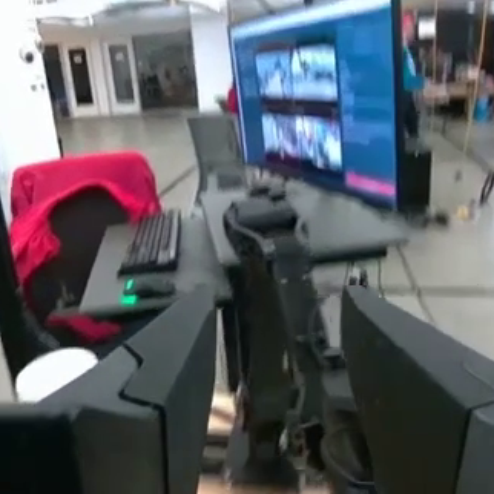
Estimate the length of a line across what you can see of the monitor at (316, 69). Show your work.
Real size ≈ 40.3 cm
Endpoints: (316, 3), (316, 184)
Apparent size = 184 - 3 = 181 px
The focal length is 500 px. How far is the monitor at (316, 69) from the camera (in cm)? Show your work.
Distance from the camera = focal length · real size / apparent size = 500 · 40.3 / 181 = 111.3 cm
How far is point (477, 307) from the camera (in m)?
2.704
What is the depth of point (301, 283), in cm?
49.7
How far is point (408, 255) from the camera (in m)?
3.385
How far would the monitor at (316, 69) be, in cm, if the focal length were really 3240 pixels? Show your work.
Distance from the camera = focal length · real size / apparent size = 3240 · 40.3 / 181 = 721.4 cm
